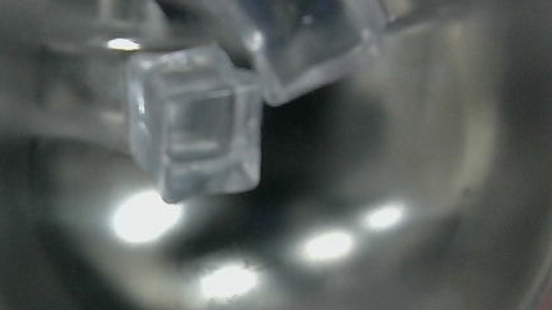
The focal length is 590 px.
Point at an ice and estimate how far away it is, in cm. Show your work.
Pixel: (194, 104)
Edge pixels: (188, 49), (203, 194)
Size in the image = √((203 − 188)² + (194 − 49)²) = 146 px
True size ≈ 2.7 cm
Depth = focal length × true size / size in the image = 590 × 2.7 / 146 = 10.9 cm
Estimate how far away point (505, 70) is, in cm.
10.1
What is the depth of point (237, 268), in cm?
11.8
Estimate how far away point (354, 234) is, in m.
0.116
